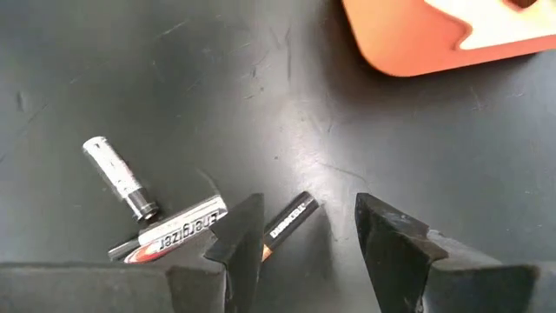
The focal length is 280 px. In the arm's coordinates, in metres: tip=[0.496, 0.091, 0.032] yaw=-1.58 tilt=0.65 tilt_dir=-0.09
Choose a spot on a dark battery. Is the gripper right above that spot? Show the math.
Dark battery: at (291, 218)
Going straight down, the gripper lands at: (299, 211)
Offset right in the image ~ -0.004 m
Offset up in the image ~ -0.003 m
Image right, in the arm's axes = (cos(yaw), sin(yaw)) = (cos(-1.58), sin(-1.58)) = (-0.009, -1.000)
Image up, in the arm's axes = (-sin(yaw), cos(yaw)) = (1.000, -0.009)
Move = offset right * image right + offset up * image up = -0.004 * (-0.009, -1.000) + (-0.003) * (1.000, -0.009) = (-0.003, 0.004) m
Target = tip + move = (0.496, 0.091) + (-0.003, 0.004) = (0.493, 0.095) m
Distance to move = sqrt((-0.003)**2 + 0.004**2) = 0.005 m
Lined up (within 0.02 m)? 0.005 < 0.02, so yes
